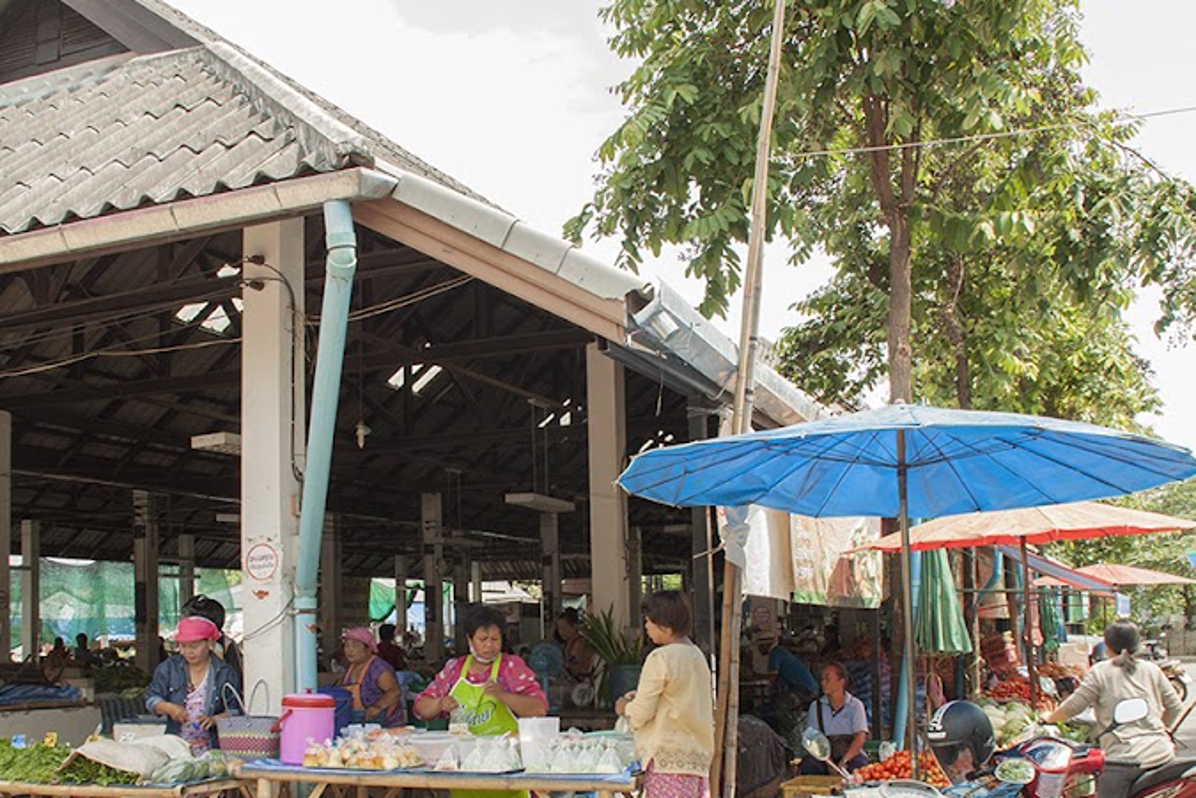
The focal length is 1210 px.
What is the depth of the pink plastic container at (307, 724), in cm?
615.2
